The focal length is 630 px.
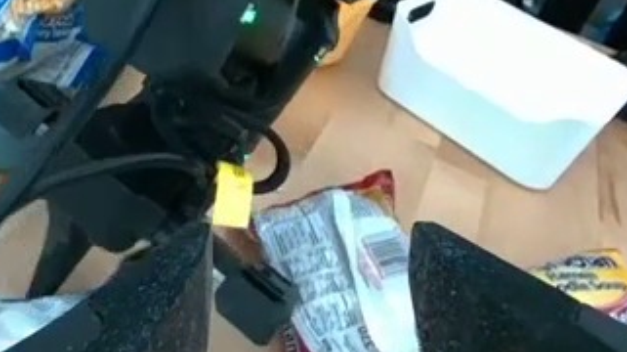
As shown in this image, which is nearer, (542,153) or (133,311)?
(133,311)

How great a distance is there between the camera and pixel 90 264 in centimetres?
36.3

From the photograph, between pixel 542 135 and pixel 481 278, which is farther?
pixel 542 135

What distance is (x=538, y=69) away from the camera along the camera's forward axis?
618 millimetres

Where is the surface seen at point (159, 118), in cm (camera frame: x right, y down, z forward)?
(-6.9, -2.6, 27.3)

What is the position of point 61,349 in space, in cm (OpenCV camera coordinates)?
(-2.5, 1.7, 6.2)

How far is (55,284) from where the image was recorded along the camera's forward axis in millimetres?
330

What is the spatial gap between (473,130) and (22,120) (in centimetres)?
38.1

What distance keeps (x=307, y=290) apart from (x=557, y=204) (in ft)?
0.982

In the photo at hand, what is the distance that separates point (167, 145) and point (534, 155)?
1.180 feet

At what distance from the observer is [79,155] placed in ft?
0.844

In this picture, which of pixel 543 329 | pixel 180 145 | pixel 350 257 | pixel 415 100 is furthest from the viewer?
pixel 415 100

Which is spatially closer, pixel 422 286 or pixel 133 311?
pixel 133 311

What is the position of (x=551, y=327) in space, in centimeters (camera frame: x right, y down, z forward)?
(2.5, 1.6, 7.2)

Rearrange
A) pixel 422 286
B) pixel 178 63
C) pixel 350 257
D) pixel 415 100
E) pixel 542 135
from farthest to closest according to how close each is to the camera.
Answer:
pixel 415 100, pixel 542 135, pixel 350 257, pixel 178 63, pixel 422 286

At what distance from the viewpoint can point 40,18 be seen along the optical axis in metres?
0.387

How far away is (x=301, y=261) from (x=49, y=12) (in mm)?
226

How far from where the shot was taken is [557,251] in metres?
0.514

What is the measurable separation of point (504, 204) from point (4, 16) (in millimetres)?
406

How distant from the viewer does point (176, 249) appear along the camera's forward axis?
3.66 inches

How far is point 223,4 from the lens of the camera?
222 millimetres

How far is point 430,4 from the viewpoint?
1.997 ft

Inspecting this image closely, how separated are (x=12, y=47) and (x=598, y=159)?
0.531 metres
